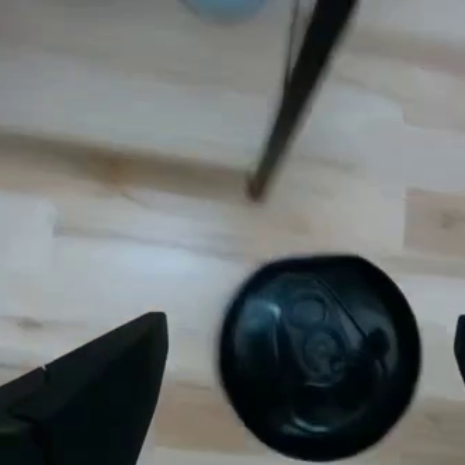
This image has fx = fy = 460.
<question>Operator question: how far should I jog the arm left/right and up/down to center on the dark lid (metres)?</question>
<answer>right: 0.002 m / down: 0.005 m</answer>
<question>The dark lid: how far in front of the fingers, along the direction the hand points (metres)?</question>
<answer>0.007 m</answer>
